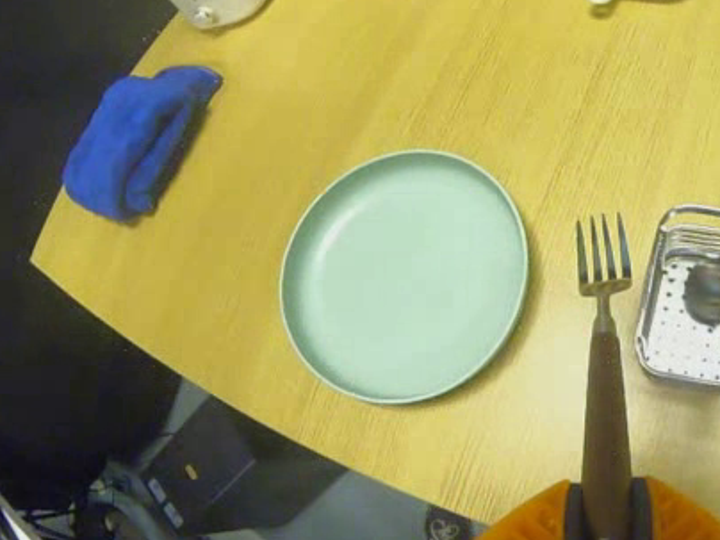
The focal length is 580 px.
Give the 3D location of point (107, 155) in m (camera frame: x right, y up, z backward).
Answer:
(-0.293, 0.134, -0.599)

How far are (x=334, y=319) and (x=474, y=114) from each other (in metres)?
0.23

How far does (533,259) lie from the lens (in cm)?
40.5

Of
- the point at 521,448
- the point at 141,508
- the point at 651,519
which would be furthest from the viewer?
the point at 141,508

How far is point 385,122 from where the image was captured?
20.47 inches

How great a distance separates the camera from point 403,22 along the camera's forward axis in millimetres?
570

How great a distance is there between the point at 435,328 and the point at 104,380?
3.618ft

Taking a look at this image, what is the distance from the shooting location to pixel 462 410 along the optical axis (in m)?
0.39

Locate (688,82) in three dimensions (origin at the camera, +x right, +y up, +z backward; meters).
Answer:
(0.256, 0.181, -0.398)

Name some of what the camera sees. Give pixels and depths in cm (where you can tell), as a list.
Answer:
- fork [605,344]
- plate [407,275]: 44.5 cm
- wire cutlery holder [676,341]

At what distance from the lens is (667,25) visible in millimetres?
427

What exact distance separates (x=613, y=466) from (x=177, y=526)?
1.05 m

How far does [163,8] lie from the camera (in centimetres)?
101.8

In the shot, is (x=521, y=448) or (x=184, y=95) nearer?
(x=521, y=448)

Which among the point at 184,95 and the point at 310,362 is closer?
the point at 310,362

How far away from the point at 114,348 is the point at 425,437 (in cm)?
106.1

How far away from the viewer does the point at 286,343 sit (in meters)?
0.48

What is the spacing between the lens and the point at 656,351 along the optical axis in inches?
12.66
